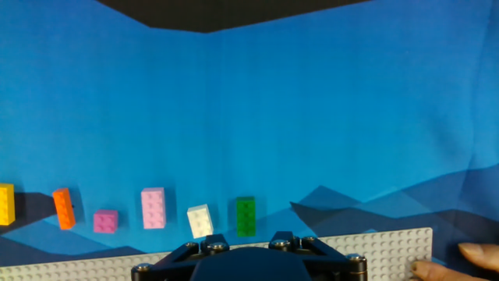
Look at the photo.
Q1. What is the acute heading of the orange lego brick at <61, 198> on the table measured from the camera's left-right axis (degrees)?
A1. 83

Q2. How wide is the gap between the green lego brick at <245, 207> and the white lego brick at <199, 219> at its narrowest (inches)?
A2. 0.8

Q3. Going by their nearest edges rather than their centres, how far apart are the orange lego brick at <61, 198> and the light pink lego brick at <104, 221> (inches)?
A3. 0.7

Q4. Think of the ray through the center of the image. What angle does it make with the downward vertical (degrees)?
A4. 11

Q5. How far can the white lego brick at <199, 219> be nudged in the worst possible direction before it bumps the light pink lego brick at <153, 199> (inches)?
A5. 0.7

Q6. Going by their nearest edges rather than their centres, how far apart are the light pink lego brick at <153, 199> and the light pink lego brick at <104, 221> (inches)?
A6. 0.9

